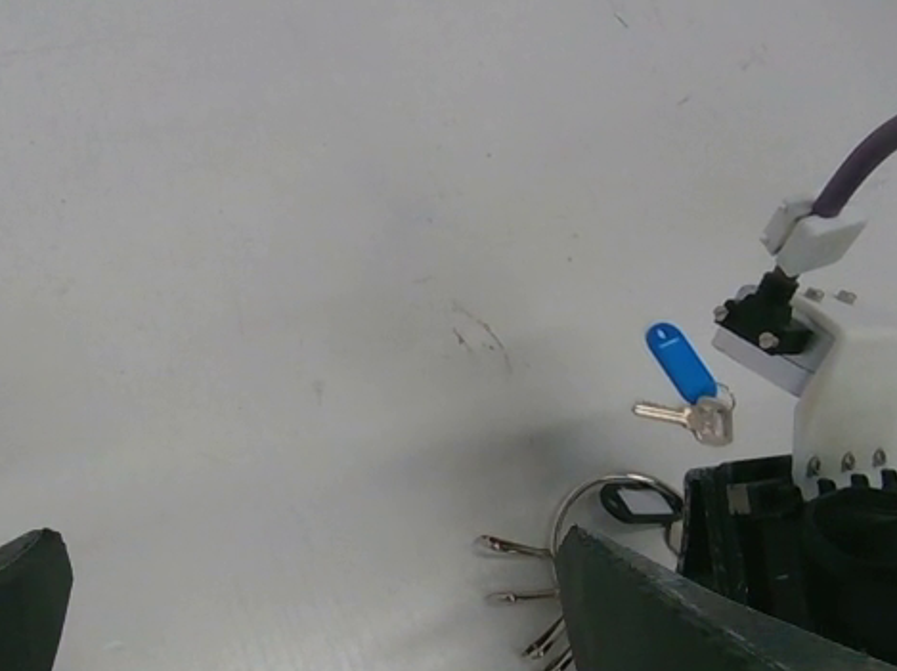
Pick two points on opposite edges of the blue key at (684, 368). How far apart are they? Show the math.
Physical size ≈ 4.3 cm
Endpoints: (656, 326), (704, 397)
Size in the image = √((704 − 656)² + (397 − 326)²) = 86 px
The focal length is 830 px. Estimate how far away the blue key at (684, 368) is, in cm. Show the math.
Depth = focal length × physical size ÷ size in the image = 830 × 4.3 ÷ 86 = 41.5 cm
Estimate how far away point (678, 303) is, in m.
0.437
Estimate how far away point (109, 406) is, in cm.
34.8
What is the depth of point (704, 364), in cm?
42.5
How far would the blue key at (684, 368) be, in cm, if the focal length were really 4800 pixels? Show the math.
Depth = focal length × physical size ÷ size in the image = 4800 × 4.3 ÷ 86 = 240.0 cm
